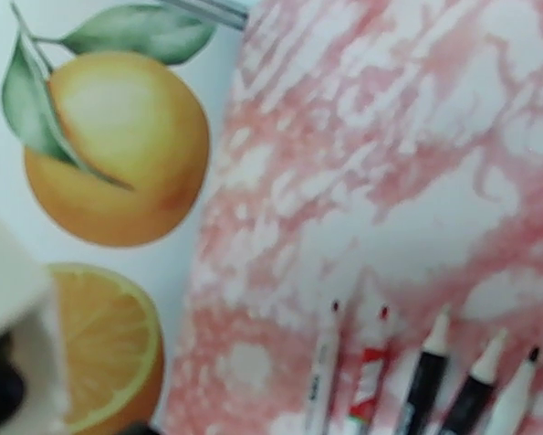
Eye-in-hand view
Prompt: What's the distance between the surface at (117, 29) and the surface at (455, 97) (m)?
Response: I'd say 0.601 m.

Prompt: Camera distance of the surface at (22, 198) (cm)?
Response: It's 74.2 cm away.

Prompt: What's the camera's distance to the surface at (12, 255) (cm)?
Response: The surface at (12, 255) sits about 10.9 cm away.

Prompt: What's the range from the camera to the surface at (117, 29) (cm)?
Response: It's about 83.2 cm away.

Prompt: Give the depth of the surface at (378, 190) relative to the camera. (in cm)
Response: I'd say 42.6 cm.

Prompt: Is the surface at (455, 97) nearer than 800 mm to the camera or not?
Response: yes

